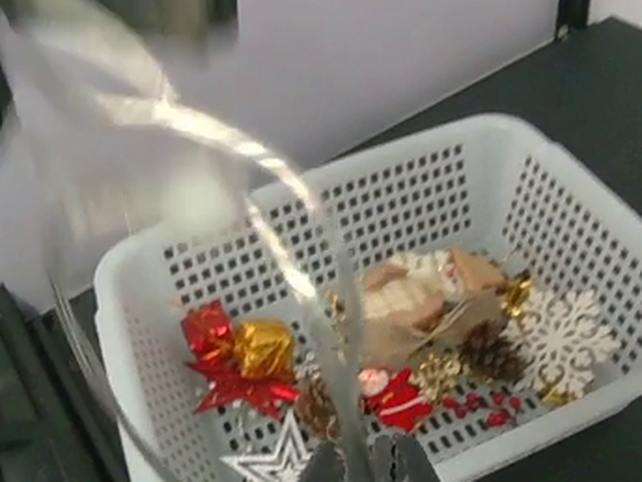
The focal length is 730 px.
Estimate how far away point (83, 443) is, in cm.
54.3
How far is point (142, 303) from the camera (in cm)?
52.0
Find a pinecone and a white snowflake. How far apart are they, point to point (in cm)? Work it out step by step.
Pinecone: pixel (495, 359), depth ≈ 50.4 cm
White snowflake: pixel (566, 337), depth ≈ 52.0 cm
Offset in the image plane ≈ 5.5 cm
Depth offset = 52.0 − 50.4 = 1.6 cm
Straight-line distance = √(offset in the image plane² + depth offset²) = √(5.5² + 1.6²) = 5.7 cm
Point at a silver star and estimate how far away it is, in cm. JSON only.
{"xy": [275, 471], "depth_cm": 48.4}
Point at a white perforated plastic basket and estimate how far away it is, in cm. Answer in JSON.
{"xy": [484, 182], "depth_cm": 60.5}
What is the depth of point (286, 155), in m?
0.78
